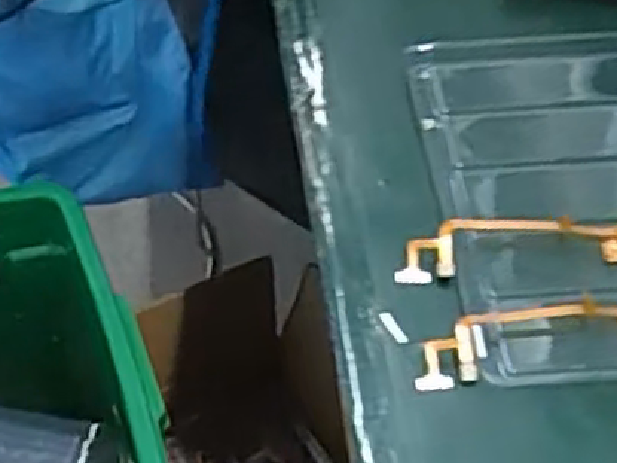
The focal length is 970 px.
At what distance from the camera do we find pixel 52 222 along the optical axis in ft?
2.277

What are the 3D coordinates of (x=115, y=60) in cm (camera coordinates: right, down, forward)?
(-17.5, -15.4, 87.7)

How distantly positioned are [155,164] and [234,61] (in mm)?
128

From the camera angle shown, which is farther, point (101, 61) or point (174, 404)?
point (174, 404)

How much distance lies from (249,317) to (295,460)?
0.553ft

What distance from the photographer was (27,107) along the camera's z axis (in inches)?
35.27

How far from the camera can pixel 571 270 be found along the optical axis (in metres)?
0.470

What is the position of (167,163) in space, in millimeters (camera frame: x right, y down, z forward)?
(-140, -68, 957)

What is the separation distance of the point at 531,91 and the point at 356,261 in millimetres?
161

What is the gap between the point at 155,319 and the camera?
946 millimetres

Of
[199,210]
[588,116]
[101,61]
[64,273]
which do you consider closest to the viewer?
[588,116]

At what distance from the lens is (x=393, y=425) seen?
41.1 cm

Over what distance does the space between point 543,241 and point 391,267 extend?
7.7 cm

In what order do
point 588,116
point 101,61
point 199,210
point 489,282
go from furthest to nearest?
1. point 199,210
2. point 101,61
3. point 588,116
4. point 489,282

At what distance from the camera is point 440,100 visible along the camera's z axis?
1.812 ft

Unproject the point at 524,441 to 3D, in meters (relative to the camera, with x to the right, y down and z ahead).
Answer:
(0.091, 0.088, 0.411)

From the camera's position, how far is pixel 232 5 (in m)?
0.891

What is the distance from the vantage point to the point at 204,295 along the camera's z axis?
1009 millimetres

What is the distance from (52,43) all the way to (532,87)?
451 millimetres

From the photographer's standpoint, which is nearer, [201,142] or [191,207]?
[201,142]

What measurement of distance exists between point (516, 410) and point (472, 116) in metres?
0.186

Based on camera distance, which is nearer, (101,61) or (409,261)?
(409,261)

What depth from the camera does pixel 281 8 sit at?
60.8cm
